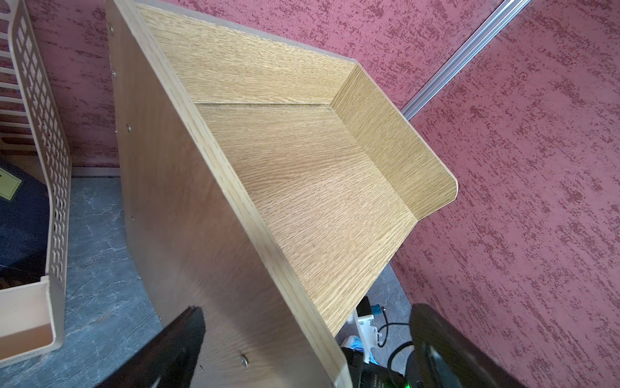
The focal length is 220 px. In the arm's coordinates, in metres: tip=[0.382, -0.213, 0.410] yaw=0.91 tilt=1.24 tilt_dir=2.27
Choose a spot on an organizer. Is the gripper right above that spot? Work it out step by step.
Organizer: pixel (283, 178)
Where the gripper would land: (307, 315)
Error right in the image ≈ 0.013 m, after correcting for the viewing angle (in raw pixels, the point is left of the landing spot)
Error up in the image ≈ 0.146 m
Image right, in the arm's axes = (cos(yaw), sin(yaw)) = (cos(0.91), sin(0.91)) = (0.614, 0.790)
Image up, in the arm's axes = (-sin(yaw), cos(yaw)) = (-0.790, 0.614)
Move = error right · image right + error up · image up = 0.013 · (0.614, 0.790) + 0.146 · (-0.790, 0.614) = (-0.107, 0.100) m
Goal = tip + move = (0.382, -0.213) + (-0.107, 0.100) = (0.275, -0.113) m
Length of the move = √((-0.107)² + 0.100²) = 0.146 m
Lined up (within 0.02 m)? 0.146 ≥ 0.02, so no
